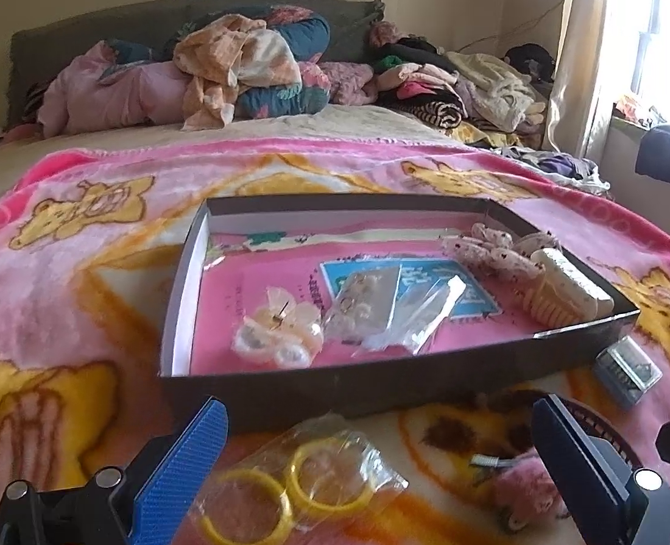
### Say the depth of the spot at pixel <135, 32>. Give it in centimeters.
Roughly 142.4 centimeters

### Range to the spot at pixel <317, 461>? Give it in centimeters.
Roughly 13.8 centimeters

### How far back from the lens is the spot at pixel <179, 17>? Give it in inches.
Roughly 58.8 inches

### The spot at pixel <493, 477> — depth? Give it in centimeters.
Roughly 13.4 centimeters

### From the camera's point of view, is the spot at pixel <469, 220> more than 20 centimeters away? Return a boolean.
True

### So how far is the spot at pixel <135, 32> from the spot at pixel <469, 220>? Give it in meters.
Roughly 1.965 meters

